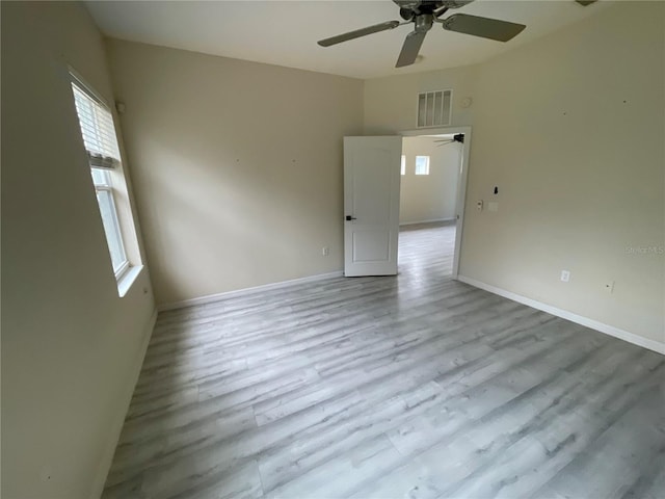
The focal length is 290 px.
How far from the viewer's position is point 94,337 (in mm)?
1562

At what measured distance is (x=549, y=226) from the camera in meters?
2.95

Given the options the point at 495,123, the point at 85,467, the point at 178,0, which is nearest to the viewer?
the point at 85,467

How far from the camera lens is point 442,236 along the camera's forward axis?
22.3 ft

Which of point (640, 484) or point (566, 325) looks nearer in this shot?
point (640, 484)

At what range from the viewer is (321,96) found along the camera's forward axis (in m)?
3.66

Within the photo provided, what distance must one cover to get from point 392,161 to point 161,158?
2.80 m

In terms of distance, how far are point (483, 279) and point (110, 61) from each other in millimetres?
4669

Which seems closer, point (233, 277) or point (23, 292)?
point (23, 292)

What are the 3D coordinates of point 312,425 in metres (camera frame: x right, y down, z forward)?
(-0.12, 1.07, 1.74)

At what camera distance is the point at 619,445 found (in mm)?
1560

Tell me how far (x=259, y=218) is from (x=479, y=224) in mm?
2817

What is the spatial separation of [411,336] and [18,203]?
8.84 feet

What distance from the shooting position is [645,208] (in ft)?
7.53

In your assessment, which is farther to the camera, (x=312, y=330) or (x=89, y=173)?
(x=312, y=330)

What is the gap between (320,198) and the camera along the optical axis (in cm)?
395

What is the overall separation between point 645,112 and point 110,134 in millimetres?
4418

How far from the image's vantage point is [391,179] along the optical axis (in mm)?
4016

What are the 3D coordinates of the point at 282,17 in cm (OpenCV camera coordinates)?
(-40, -185, 227)

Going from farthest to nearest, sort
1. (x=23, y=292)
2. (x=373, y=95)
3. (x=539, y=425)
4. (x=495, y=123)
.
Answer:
1. (x=373, y=95)
2. (x=495, y=123)
3. (x=539, y=425)
4. (x=23, y=292)

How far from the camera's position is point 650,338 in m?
2.40

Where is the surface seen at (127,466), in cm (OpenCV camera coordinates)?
(-109, 115, 151)

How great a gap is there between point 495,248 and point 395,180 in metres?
1.57
